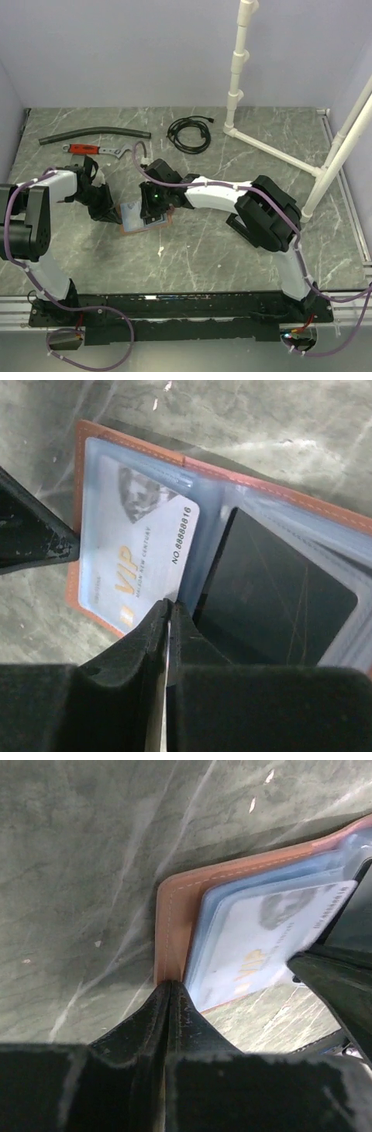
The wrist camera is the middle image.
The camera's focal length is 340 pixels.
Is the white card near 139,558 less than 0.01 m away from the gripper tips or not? no
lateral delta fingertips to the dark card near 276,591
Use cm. 4.0 cm to the right
